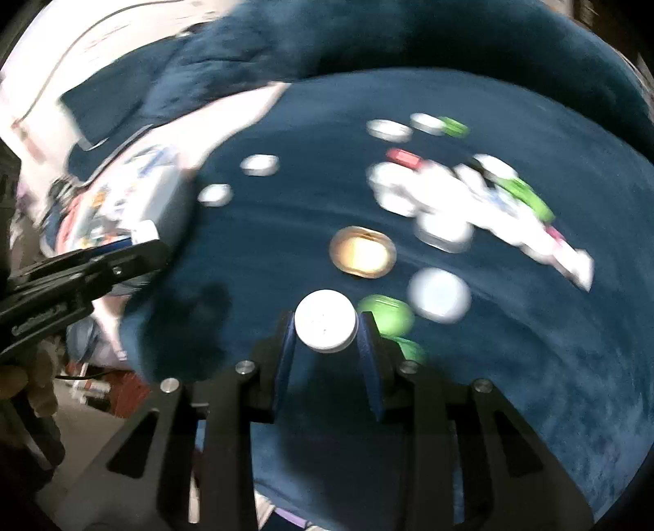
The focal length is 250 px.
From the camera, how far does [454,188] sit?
7.24 inches

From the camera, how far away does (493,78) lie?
0.33m

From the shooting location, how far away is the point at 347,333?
11.0 cm

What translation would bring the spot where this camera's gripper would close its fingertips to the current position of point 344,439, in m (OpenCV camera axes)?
(0.013, 0.090, 0.015)

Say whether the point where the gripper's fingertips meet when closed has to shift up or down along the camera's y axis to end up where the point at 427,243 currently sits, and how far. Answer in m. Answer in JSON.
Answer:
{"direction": "up", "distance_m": 0.051}

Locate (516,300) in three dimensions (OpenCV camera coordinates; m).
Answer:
(0.150, 0.032, 0.152)

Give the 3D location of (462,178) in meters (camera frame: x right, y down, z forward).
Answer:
(0.127, -0.076, 0.197)

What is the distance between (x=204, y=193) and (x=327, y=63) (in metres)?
0.40

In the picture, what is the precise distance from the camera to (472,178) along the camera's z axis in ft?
0.64

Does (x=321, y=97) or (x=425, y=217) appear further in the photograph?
(x=321, y=97)

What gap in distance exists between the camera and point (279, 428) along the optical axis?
0.16m

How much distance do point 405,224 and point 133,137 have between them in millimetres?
817

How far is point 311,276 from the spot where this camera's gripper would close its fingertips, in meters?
0.09

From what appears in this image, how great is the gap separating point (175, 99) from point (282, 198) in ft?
2.04

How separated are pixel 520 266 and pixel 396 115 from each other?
26.9cm

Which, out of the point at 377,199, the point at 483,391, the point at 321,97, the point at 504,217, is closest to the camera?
the point at 483,391

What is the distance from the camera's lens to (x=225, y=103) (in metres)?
0.50

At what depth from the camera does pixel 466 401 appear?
0.206ft

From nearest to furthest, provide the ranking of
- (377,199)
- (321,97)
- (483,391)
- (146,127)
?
(483,391) < (377,199) < (321,97) < (146,127)

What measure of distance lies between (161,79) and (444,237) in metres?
0.96

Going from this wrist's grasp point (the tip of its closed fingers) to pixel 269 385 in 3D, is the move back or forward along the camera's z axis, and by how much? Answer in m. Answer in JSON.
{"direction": "back", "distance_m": 0.056}

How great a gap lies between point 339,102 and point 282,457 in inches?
18.81

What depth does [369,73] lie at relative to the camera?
0.41m

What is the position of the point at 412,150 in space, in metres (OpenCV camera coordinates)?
(0.104, -0.129, 0.263)

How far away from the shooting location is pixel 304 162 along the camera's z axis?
0.941 ft

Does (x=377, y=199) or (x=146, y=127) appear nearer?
(x=377, y=199)

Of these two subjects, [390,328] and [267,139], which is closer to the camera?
[390,328]
